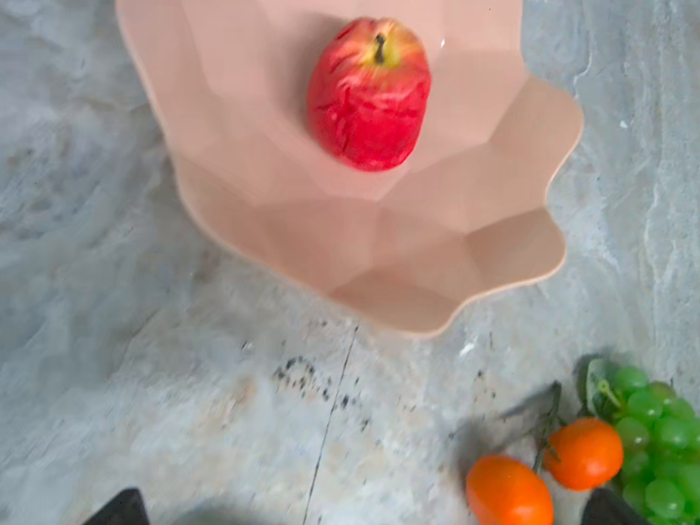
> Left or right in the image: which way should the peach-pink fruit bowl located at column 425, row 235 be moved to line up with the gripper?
left
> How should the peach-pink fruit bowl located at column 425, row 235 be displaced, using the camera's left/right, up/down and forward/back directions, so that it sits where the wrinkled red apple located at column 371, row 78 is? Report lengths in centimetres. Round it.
left 3 cm / up 7 cm / back 4 cm
